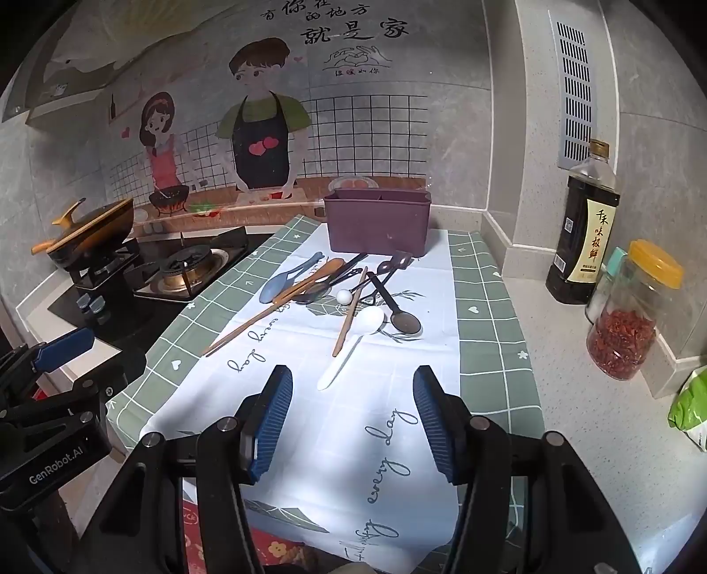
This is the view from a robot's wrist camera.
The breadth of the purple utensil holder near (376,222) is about 7.1 in.
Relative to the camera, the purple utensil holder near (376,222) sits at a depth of 18.0 in.
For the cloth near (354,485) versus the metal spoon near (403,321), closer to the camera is the cloth.
